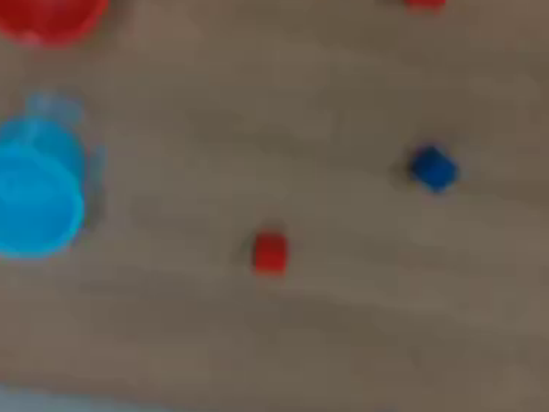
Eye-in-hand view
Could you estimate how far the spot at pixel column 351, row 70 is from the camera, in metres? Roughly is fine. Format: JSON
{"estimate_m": 0.70}

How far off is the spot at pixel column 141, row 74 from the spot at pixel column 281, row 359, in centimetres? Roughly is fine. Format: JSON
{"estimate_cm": 31}

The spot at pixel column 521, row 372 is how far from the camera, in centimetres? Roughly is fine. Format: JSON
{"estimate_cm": 87}

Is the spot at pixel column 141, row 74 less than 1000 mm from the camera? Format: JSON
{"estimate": true}

